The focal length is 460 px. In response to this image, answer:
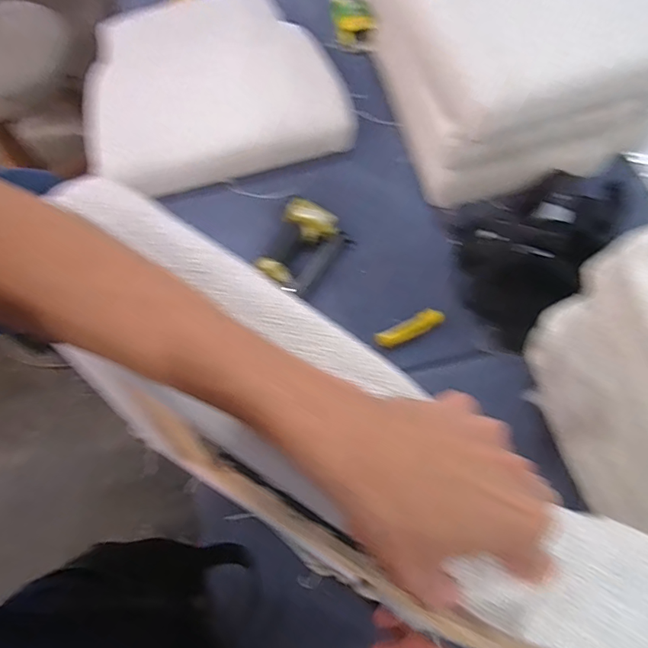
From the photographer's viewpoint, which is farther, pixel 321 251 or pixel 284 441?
pixel 321 251

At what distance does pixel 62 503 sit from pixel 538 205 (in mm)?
1758

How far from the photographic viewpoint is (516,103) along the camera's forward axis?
0.715 m

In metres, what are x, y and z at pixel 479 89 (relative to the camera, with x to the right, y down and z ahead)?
(0.249, -0.377, 0.753)

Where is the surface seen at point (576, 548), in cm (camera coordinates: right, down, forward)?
(15.0, 13.4, 27.2)

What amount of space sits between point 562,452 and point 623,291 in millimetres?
303

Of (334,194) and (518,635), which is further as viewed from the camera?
(334,194)

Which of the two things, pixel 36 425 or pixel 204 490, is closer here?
pixel 204 490

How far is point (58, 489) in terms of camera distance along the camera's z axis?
1.602 metres

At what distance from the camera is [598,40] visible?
804mm

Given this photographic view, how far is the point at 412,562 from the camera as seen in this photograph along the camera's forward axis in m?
0.204

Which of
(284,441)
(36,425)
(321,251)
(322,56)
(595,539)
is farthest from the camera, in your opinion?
(36,425)

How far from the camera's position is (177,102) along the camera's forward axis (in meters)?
0.984

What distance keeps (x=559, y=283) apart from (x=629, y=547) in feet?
1.858

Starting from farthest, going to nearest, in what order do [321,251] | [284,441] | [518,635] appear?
[321,251]
[518,635]
[284,441]

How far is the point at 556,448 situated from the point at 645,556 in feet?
1.506

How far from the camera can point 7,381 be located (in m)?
1.550

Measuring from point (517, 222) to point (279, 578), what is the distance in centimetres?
73.2

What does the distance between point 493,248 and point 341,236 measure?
0.910ft

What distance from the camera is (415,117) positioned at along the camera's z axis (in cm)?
91.6

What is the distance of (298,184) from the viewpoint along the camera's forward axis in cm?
96.1

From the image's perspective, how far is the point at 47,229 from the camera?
0.208 metres

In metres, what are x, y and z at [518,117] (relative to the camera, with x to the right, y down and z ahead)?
(0.307, -0.325, 0.739)
